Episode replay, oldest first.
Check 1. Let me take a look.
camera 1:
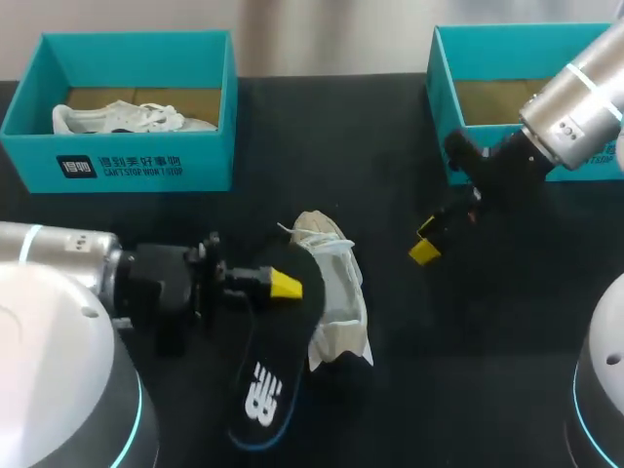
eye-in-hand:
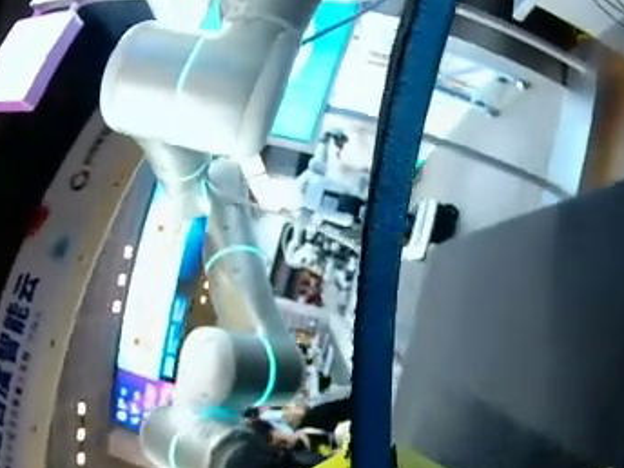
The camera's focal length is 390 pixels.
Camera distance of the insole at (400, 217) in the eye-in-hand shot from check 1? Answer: 63 millimetres.
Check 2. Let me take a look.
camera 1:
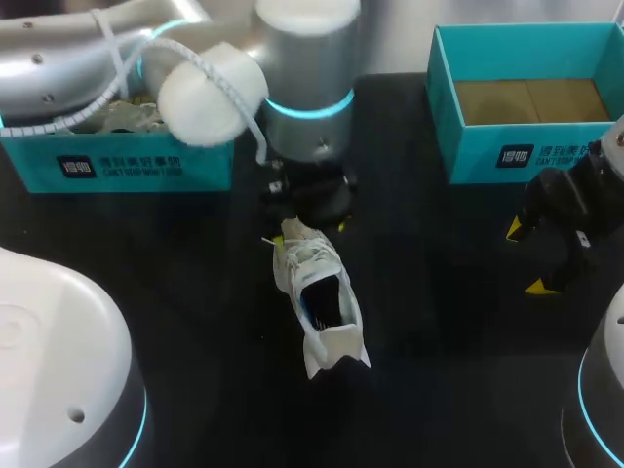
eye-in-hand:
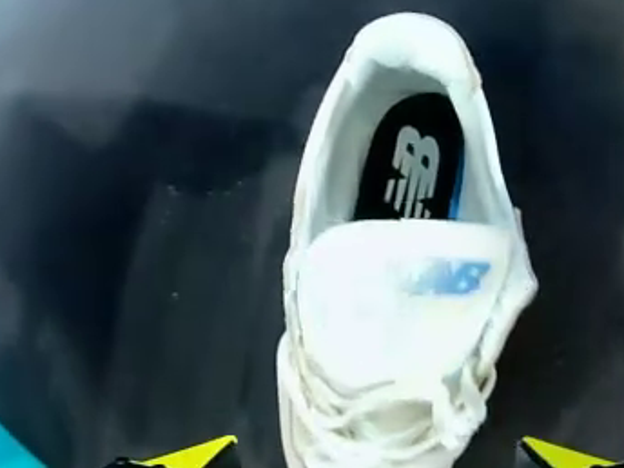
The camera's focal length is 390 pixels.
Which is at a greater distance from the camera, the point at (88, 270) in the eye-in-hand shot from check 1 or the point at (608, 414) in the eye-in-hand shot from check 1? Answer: The point at (88, 270) in the eye-in-hand shot from check 1.
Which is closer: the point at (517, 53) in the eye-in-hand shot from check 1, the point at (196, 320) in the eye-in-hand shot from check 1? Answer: The point at (517, 53) in the eye-in-hand shot from check 1.
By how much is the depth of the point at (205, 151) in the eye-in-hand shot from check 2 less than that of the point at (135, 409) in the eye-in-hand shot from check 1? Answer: 5937 millimetres.
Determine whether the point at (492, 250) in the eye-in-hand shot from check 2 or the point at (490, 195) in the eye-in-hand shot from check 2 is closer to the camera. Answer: The point at (492, 250) in the eye-in-hand shot from check 2.
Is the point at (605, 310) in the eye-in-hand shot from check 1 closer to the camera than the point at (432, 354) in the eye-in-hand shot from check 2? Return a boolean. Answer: False
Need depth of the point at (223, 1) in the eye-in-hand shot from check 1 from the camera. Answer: 352 millimetres.
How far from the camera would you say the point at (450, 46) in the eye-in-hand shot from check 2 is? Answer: 132 millimetres.
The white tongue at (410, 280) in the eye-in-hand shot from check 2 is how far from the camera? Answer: 124 millimetres.
